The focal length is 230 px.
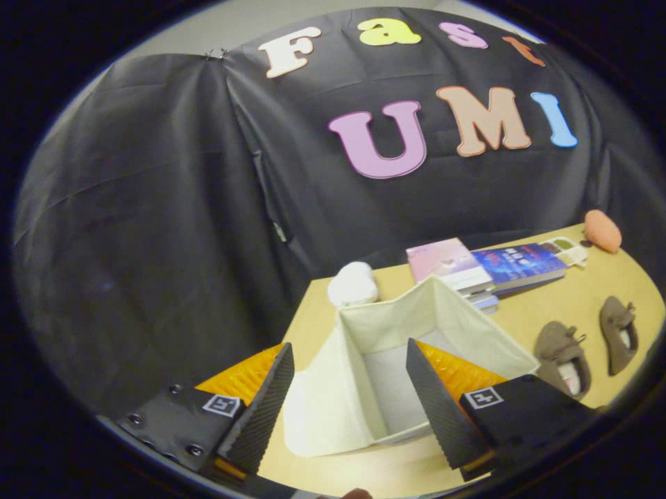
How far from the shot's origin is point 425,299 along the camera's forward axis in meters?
0.380

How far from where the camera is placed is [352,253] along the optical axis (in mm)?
940

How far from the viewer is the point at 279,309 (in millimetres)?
855

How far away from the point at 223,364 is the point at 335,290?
1.492 feet

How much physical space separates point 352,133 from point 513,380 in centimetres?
83.3

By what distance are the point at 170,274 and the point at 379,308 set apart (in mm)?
536

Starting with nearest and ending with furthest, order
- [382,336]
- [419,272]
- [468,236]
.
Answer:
[382,336] < [419,272] < [468,236]

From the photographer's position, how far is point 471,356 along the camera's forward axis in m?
0.296

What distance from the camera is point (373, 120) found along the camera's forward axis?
656 millimetres

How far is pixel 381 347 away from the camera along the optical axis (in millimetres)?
419

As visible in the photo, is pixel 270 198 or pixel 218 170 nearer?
pixel 218 170

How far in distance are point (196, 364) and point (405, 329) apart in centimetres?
58.3

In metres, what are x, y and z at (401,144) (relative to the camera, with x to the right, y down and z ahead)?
(0.226, -0.417, 0.680)

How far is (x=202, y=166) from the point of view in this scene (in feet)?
2.003

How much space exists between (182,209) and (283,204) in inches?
16.44

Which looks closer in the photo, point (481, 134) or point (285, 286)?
point (481, 134)

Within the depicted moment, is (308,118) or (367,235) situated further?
(367,235)

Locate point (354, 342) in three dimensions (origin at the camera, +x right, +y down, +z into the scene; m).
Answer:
(0.038, 0.205, 0.406)

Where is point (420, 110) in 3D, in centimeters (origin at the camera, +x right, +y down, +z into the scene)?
(28.2, -55.0, 59.5)

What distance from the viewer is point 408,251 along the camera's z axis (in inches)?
25.20

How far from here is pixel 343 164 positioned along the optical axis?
76.7cm

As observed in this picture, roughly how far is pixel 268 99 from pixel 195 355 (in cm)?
103.3

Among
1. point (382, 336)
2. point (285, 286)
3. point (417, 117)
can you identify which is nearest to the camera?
point (382, 336)
